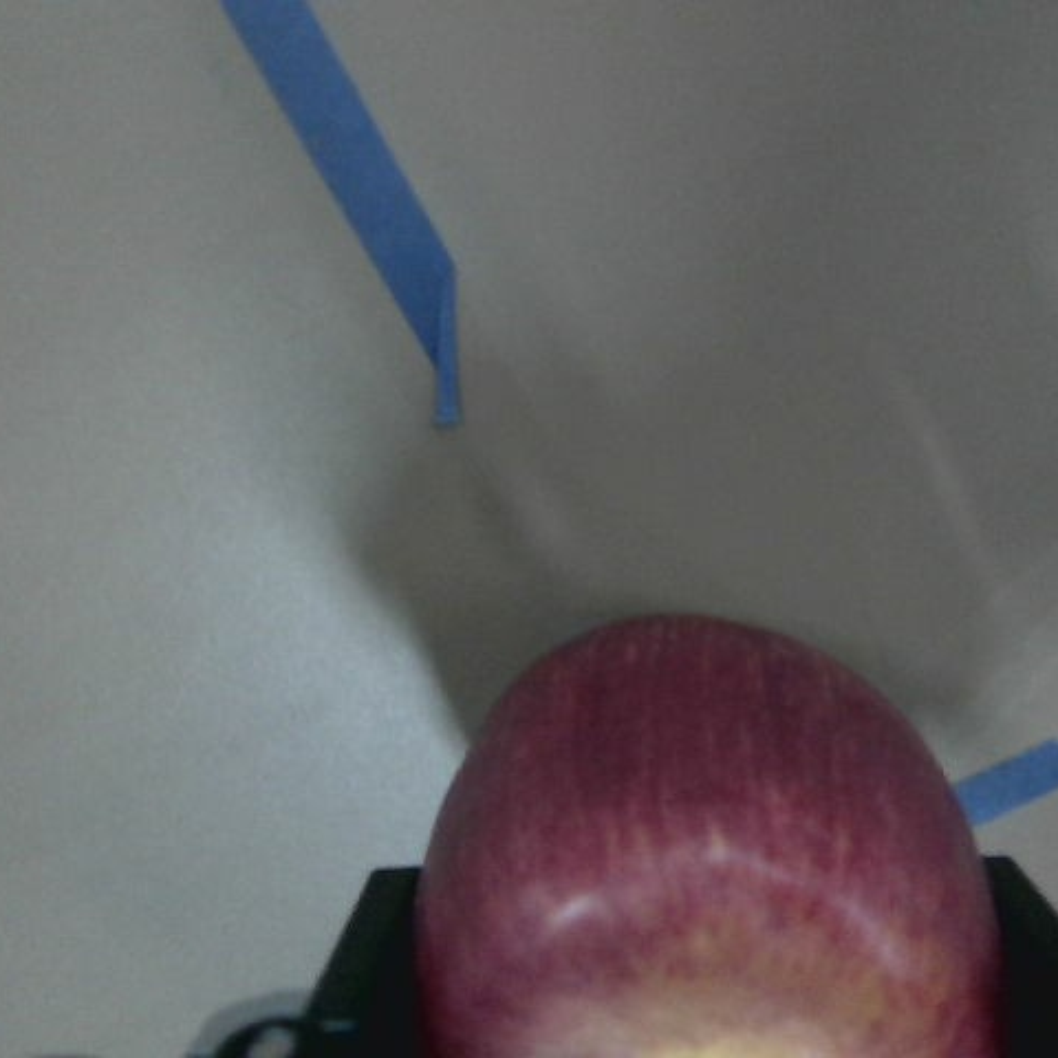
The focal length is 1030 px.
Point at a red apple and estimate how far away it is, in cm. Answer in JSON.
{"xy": [702, 854], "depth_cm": 11.7}
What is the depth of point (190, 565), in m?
0.16
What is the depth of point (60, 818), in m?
0.17
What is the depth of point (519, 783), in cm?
13.0
